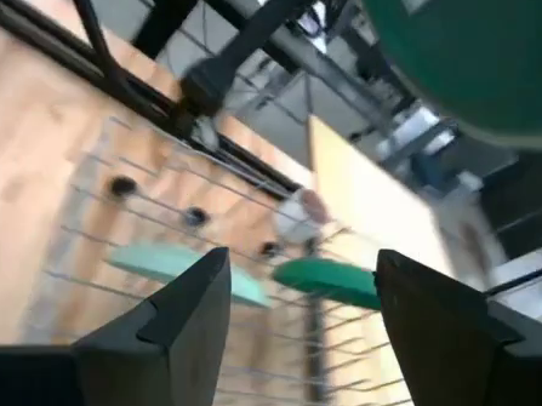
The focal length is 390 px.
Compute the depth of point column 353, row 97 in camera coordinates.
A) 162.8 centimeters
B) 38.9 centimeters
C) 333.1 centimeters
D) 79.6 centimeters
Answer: C
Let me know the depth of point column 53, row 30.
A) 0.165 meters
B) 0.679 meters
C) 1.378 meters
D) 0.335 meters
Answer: B
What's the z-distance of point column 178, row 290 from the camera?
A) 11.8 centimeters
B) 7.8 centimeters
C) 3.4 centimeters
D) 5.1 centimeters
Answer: B
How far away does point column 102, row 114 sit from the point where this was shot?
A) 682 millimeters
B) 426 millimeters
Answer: A
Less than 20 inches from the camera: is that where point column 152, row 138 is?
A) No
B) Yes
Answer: A
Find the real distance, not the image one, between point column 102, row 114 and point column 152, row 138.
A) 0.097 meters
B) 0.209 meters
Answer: A
